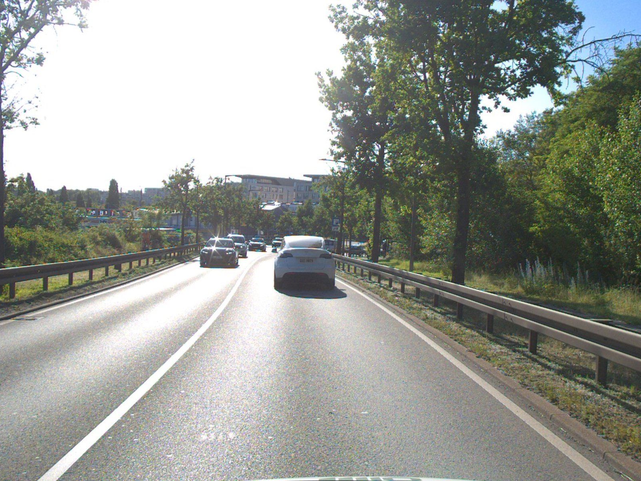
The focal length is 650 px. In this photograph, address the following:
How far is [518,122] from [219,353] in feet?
217

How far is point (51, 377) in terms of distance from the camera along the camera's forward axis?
283 inches

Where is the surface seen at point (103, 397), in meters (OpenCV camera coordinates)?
(-2.10, 1.45, 6.32)

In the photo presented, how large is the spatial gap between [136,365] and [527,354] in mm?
4982

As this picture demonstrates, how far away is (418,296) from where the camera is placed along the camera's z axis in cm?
1661

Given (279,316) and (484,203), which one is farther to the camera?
(484,203)

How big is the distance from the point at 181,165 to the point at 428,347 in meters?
43.1

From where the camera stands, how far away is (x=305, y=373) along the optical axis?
24.3ft

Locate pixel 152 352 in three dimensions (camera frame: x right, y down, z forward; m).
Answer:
(-2.27, 1.44, 8.79)

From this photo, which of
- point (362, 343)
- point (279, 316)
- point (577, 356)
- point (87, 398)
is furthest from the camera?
point (279, 316)

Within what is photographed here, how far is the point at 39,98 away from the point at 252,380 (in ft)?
34.1

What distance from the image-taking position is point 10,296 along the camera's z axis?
557 inches

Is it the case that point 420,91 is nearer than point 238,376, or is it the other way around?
point 238,376

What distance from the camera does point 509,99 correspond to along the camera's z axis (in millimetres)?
15215

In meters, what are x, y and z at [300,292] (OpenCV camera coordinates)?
(-0.56, 1.43, 18.57)

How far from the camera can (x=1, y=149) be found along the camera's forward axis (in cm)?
1502

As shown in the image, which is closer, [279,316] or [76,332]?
[76,332]

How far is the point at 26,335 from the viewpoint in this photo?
1013 cm

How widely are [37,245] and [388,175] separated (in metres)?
15.3

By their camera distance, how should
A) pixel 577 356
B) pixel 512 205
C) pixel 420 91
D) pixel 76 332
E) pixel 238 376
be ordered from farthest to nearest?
1. pixel 512 205
2. pixel 420 91
3. pixel 76 332
4. pixel 577 356
5. pixel 238 376

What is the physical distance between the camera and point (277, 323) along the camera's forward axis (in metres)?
11.9

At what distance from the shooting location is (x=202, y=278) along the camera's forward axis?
24362mm

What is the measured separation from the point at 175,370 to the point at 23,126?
9.99 m
